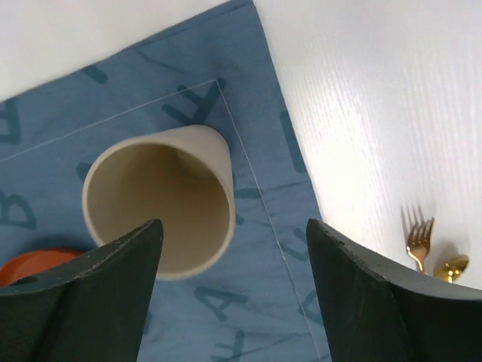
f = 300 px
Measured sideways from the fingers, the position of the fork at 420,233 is 18.8 centimetres right.
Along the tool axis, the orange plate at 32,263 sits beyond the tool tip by 6.2 centimetres.
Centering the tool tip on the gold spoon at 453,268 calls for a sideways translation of 22.2 centimetres right.
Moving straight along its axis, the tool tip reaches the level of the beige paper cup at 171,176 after 9.9 centimetres.
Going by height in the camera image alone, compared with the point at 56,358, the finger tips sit higher.
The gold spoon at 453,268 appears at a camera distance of 30.0 centimetres.
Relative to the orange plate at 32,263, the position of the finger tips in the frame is higher.
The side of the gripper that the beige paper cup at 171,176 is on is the left.
